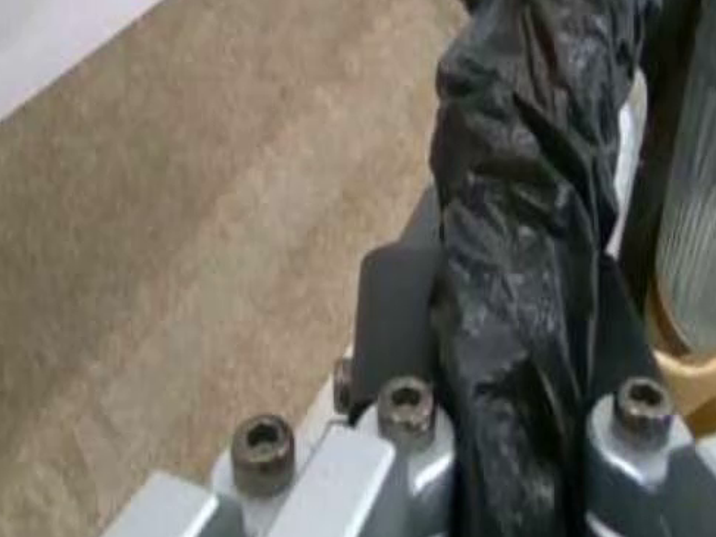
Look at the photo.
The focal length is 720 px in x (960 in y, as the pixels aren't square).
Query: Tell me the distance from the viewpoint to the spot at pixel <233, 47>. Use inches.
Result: 28in
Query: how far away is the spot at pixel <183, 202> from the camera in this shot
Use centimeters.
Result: 63cm
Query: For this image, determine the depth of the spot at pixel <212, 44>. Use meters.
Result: 0.70m
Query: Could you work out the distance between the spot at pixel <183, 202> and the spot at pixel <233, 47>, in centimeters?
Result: 15cm
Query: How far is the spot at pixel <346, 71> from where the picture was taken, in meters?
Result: 0.80m
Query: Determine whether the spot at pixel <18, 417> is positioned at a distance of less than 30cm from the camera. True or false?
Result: False
